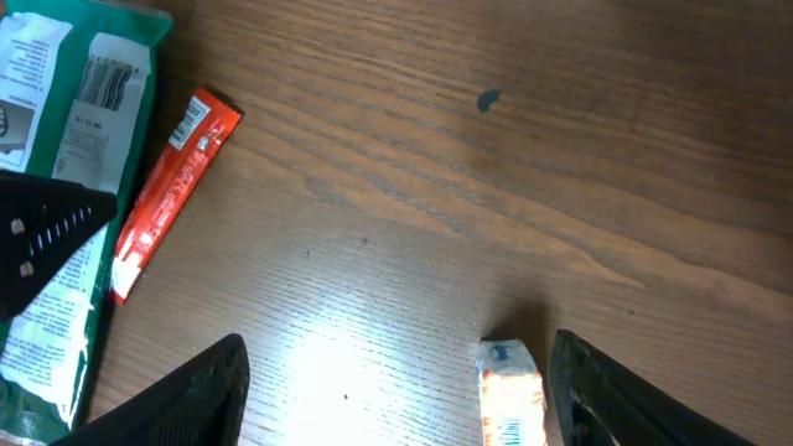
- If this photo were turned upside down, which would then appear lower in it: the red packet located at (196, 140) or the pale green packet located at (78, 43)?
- The pale green packet
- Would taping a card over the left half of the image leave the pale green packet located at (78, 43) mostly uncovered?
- No
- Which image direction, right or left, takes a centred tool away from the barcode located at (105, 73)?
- Right
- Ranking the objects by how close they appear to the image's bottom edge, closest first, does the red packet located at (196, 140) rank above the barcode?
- Yes
